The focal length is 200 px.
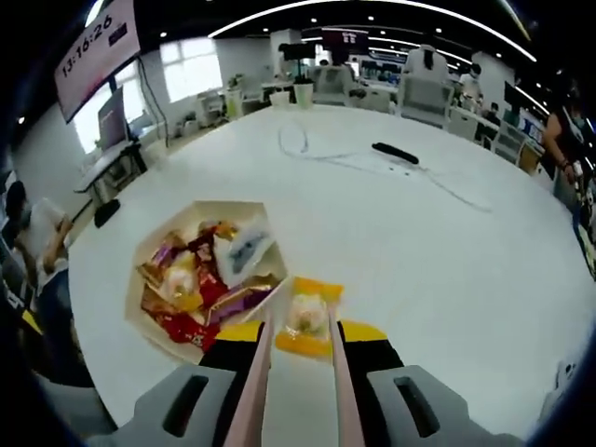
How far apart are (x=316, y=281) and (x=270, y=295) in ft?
0.149

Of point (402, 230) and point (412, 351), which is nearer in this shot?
point (412, 351)

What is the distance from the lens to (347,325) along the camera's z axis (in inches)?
3.74

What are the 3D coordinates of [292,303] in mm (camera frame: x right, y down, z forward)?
(-7, 65, 170)

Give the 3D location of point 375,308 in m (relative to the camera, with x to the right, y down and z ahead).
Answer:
(0.073, 0.076, 0.173)

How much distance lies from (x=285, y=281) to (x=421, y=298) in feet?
0.471

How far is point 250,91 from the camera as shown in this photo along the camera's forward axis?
9.559ft

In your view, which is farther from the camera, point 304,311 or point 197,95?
point 197,95

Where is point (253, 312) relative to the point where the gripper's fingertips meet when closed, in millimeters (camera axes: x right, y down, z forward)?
(-50, 11, 20)

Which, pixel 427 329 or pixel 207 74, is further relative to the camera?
pixel 207 74

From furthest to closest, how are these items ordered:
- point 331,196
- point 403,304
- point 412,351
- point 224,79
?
point 224,79 > point 331,196 > point 403,304 > point 412,351

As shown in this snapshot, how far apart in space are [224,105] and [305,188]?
425.9 centimetres

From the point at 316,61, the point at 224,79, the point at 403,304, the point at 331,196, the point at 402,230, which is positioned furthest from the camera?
the point at 224,79

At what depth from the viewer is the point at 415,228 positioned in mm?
240

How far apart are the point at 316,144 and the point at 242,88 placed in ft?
11.969

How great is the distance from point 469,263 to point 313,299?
0.714ft

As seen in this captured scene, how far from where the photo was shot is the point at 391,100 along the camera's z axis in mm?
1823

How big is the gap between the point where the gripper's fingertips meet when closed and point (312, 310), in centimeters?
3.6

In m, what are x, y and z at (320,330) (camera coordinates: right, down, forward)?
(0.016, 0.082, 0.149)

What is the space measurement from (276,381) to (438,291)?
0.622 feet

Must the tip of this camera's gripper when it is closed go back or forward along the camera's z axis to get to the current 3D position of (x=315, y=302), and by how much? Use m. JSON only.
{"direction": "forward", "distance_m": 0.037}

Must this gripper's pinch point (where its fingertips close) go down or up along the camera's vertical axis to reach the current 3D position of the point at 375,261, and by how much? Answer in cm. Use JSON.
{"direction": "up", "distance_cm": 2.1}

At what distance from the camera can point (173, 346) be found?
0.127 meters

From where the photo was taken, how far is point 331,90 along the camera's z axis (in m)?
1.586

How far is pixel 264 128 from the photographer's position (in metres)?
0.590

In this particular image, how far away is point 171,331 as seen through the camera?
0.139 m

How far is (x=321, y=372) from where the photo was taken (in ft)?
0.445
